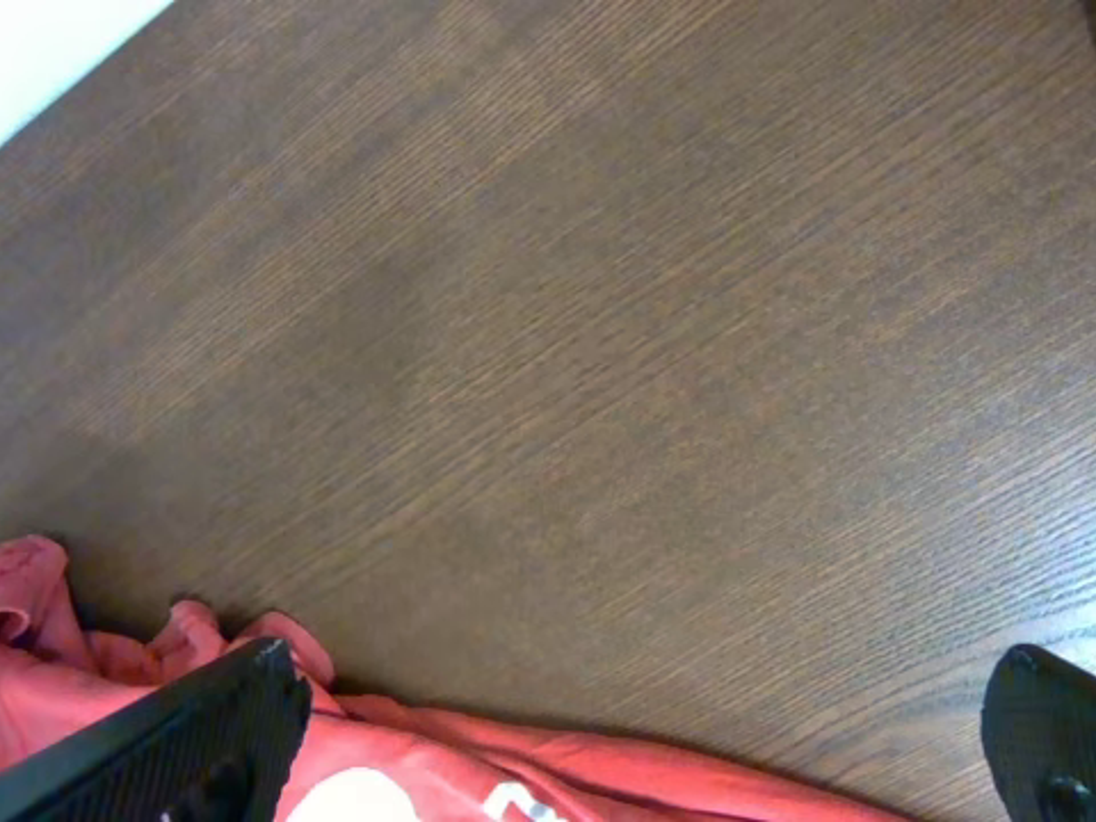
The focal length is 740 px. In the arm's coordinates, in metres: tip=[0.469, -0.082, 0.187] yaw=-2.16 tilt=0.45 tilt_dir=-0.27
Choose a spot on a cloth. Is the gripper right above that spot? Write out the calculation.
Cloth: pixel (26, 674)
Where the gripper would land: (719, 499)
Offset right in the picture: about -0.266 m
Offset up in the picture: about -0.070 m
Picture right, in the arm's axes = (cos(yaw), sin(yaw)) = (cos(-2.16), sin(-2.16)) = (-0.556, -0.831)
Picture up, in the arm's axes = (-sin(yaw), cos(yaw)) = (0.831, -0.556)
Move = offset right * picture right + offset up * picture up = -0.266 * (-0.556, -0.831) + (-0.070) * (0.831, -0.556) = (0.090, 0.260) m
Target = tip + move = (0.469, -0.082) + (0.090, 0.260) = (0.559, 0.178) m
Distance to move = sqrt(0.090^2 + 0.260^2) = 0.275 m
Lined up (within 0.02 m)? 0.275 >= 0.02, so no
